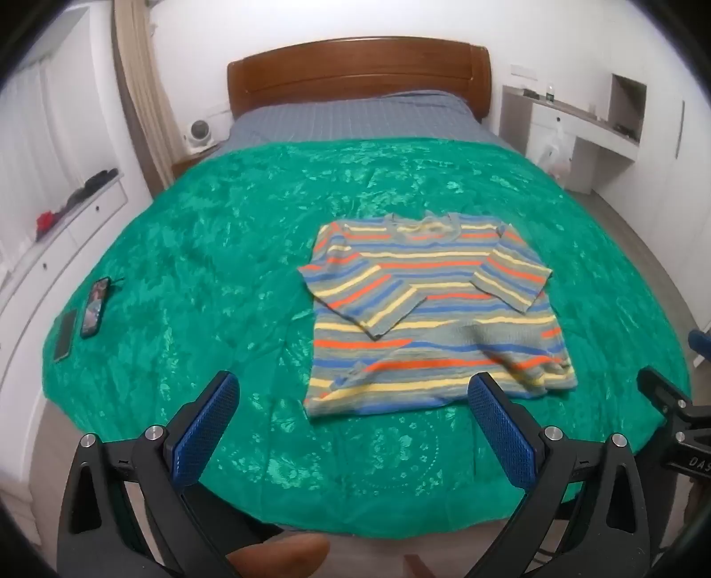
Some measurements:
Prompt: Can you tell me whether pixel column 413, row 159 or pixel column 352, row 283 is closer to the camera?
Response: Pixel column 352, row 283.

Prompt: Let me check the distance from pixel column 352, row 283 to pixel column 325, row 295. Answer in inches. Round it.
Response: 2 inches.

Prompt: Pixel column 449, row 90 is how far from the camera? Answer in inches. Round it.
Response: 51 inches.

